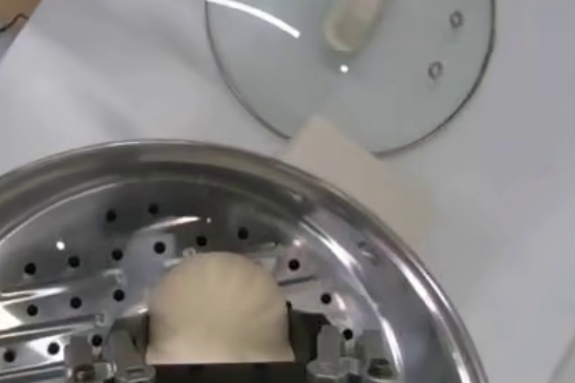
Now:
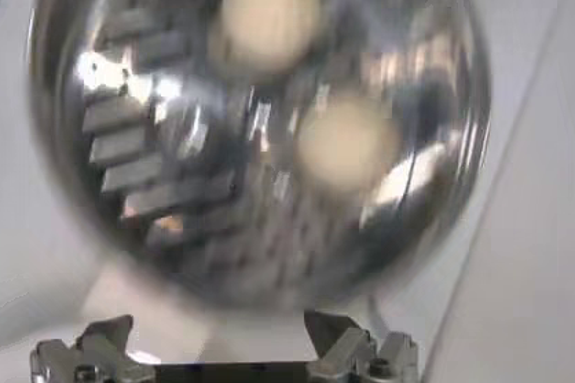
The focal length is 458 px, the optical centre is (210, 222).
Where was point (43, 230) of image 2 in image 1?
out of view
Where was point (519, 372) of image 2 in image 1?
out of view
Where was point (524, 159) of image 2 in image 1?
out of view
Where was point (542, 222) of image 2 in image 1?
out of view
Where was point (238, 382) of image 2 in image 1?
on the gripper
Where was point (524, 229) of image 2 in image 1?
out of view
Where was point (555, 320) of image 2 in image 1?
out of view
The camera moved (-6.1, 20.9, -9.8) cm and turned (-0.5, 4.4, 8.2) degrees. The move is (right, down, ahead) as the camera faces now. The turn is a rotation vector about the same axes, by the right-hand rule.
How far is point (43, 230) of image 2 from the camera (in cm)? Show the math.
In image 1: out of view, so can't triangulate
Depth by eye ≈ 47.0 cm
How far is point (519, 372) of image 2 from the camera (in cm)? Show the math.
In image 1: out of view, so can't triangulate
Depth by eye ≈ 46.8 cm
